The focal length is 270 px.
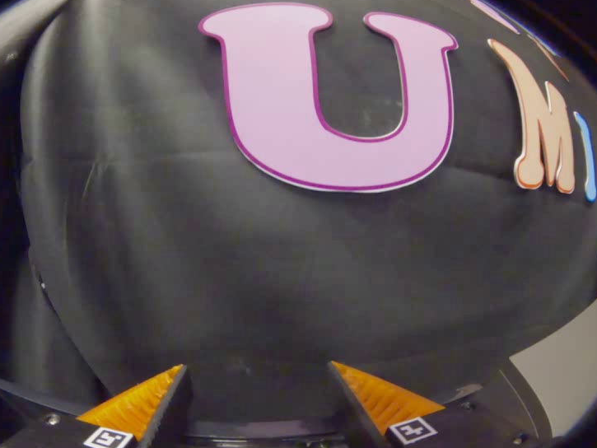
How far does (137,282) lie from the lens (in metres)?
0.29

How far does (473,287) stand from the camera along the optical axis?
1.202 ft

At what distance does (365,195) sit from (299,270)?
135 mm

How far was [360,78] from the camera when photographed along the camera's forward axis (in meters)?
0.26

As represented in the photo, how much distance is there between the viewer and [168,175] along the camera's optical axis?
282 mm

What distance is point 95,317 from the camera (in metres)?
0.24

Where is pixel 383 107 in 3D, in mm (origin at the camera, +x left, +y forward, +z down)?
(-101, 275, -156)

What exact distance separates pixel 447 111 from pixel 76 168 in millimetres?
430

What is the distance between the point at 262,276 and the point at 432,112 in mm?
323

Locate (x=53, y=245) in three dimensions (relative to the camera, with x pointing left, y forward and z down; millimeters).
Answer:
(254, 196, 13)

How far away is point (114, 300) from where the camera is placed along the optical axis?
0.869ft

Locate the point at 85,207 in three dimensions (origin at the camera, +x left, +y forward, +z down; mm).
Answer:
(229, 228, -32)

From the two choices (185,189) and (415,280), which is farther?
(415,280)

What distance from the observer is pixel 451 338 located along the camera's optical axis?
1.248 feet

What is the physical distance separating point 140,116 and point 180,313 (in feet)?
0.97

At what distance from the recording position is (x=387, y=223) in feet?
1.07

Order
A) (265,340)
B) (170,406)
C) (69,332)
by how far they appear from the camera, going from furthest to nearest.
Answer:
1. (265,340)
2. (69,332)
3. (170,406)

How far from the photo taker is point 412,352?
14.52 inches

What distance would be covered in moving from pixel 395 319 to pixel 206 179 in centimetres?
34.6

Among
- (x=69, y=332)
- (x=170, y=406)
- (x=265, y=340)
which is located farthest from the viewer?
(x=265, y=340)

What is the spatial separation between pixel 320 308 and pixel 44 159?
0.40m

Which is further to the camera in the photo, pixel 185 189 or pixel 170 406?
pixel 185 189

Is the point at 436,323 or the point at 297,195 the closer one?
the point at 297,195
